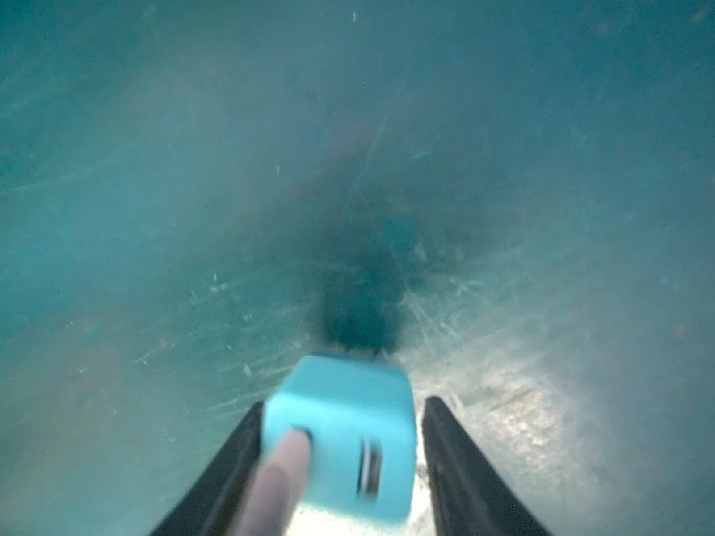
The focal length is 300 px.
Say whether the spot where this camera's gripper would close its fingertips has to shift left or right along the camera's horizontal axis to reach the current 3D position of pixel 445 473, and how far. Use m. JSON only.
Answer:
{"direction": "right", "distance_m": 0.028}

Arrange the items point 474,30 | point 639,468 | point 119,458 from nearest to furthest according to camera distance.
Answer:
point 474,30
point 639,468
point 119,458

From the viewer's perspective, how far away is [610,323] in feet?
0.412

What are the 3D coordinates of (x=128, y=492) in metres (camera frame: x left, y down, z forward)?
(0.123, 0.111, 0.159)

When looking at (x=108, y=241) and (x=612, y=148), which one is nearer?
(x=612, y=148)

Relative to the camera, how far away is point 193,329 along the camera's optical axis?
0.465ft

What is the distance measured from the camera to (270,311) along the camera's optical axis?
137 millimetres

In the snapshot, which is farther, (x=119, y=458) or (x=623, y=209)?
(x=119, y=458)

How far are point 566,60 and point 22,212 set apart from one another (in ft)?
0.832

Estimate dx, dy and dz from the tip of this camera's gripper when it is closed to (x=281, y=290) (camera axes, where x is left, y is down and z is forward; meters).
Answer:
(0.030, -0.036, 0.037)

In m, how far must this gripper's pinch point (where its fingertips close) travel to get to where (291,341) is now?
0.050

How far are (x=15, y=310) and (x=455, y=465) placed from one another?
21.9 centimetres

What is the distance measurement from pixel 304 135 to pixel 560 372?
5.50 inches

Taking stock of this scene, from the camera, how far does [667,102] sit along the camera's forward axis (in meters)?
0.112

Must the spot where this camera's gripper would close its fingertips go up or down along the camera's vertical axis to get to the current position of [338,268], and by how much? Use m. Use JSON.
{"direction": "up", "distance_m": 0.046}

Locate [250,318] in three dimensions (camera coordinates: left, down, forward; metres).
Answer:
(0.051, 0.022, 0.138)

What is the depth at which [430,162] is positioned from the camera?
12.2 cm

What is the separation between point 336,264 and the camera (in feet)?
0.429

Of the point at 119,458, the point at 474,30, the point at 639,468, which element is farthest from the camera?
the point at 119,458

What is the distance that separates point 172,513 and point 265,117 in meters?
0.124

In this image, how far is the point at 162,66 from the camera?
124 mm

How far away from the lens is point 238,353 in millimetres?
141

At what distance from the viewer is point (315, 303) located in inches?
5.29

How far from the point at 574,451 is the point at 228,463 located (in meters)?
0.139

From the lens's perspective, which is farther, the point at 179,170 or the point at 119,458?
the point at 119,458

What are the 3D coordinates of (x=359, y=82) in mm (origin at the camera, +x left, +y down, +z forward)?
(0, -70, 119)

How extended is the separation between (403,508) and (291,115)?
13.1 cm
